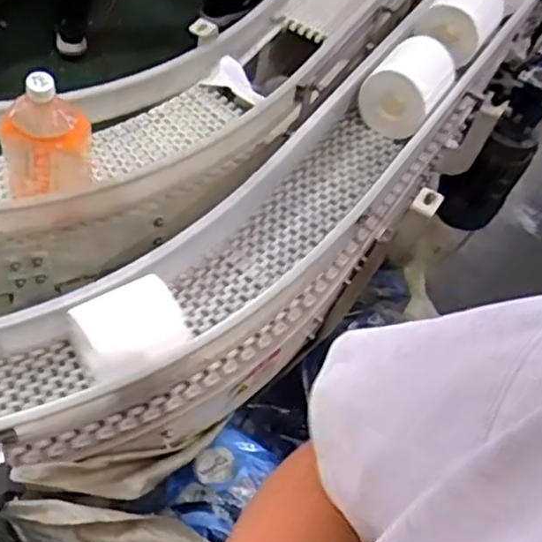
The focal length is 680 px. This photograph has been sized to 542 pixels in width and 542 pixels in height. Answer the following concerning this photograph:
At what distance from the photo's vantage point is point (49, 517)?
0.643 m

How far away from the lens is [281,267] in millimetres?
940

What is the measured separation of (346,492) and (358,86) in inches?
31.52

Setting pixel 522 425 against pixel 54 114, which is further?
pixel 54 114

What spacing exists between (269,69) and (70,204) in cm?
54.9

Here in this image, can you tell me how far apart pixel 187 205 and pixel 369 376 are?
67.7 cm

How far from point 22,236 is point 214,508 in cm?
43.8

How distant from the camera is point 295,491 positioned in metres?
0.411

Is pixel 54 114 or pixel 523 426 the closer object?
pixel 523 426

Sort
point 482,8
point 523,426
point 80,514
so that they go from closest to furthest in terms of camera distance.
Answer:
point 523,426, point 80,514, point 482,8

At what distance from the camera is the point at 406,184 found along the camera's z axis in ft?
3.485

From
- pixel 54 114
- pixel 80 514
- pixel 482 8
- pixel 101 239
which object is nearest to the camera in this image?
pixel 80 514

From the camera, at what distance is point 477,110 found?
1.132 meters

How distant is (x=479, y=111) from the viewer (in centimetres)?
112.8

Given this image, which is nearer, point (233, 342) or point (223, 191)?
point (233, 342)

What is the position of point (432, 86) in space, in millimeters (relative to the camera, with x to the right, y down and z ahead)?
(228, -262, 1064)

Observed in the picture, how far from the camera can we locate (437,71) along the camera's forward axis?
1.079 m

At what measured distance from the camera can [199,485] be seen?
35.60 inches

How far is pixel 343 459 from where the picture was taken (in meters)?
0.384

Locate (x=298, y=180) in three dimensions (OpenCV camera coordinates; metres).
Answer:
(0.037, -0.129, 1.032)

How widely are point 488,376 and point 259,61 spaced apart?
1058mm

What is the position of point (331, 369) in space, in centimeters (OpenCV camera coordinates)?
(3.6, 6.0, 41.4)

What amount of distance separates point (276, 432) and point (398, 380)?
77.4 centimetres
